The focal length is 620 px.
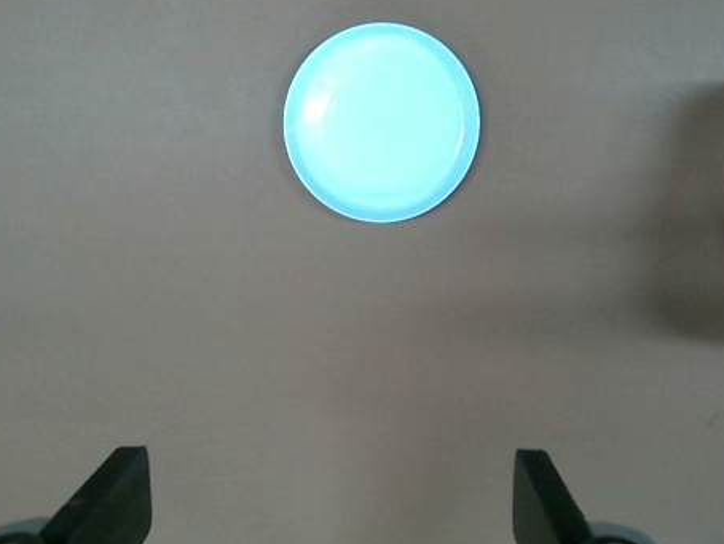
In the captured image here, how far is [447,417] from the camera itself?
0.650m

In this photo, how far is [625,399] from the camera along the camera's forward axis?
2.101 ft

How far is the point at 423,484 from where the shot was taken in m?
0.666

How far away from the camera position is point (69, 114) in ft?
1.976

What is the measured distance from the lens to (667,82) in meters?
0.577

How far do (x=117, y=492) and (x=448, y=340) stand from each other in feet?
1.708

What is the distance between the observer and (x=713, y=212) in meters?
0.600

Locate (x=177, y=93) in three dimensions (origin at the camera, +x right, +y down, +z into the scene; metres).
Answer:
(-0.178, -0.173, 0.595)

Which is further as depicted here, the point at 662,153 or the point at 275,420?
the point at 275,420

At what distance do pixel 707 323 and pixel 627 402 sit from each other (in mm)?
114

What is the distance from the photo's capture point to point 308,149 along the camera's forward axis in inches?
23.18

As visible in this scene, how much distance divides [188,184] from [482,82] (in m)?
0.303

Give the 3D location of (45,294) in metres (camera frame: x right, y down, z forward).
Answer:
(-0.326, 0.023, 0.639)

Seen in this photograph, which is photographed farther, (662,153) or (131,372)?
(131,372)

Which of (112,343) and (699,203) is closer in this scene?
(699,203)

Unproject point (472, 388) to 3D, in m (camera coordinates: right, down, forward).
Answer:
(0.115, 0.120, 0.644)

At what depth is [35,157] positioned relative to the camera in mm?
612

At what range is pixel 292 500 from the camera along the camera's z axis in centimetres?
67.5

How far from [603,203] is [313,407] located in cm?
36.0

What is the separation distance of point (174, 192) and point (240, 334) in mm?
158

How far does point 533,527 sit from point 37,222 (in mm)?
621
